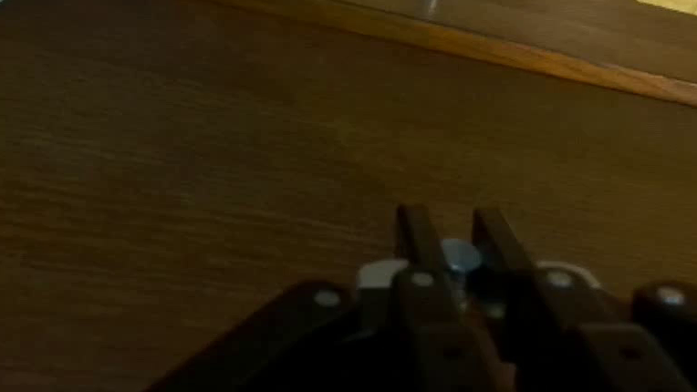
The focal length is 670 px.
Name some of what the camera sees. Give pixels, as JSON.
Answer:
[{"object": "silver knob", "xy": [461, 255]}]

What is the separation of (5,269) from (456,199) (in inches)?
5.03

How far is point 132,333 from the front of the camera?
15.1cm

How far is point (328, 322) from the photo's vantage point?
0.11 m

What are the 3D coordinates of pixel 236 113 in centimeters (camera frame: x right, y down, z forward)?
(-3.9, -2.9, 22.9)

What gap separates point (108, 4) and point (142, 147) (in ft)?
0.36

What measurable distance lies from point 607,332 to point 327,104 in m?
0.16

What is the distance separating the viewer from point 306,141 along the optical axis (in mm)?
222

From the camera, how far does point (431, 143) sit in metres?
0.24

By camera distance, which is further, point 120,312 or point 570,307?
point 120,312

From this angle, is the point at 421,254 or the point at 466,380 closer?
the point at 466,380

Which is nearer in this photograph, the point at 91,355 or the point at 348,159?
the point at 91,355

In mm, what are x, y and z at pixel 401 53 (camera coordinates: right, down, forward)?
(24, -64, 297)

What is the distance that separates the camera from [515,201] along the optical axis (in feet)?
0.71

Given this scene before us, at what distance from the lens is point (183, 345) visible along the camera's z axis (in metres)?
0.15

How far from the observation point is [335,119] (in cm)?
23.6

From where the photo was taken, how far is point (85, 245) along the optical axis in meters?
0.17

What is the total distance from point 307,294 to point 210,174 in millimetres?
89
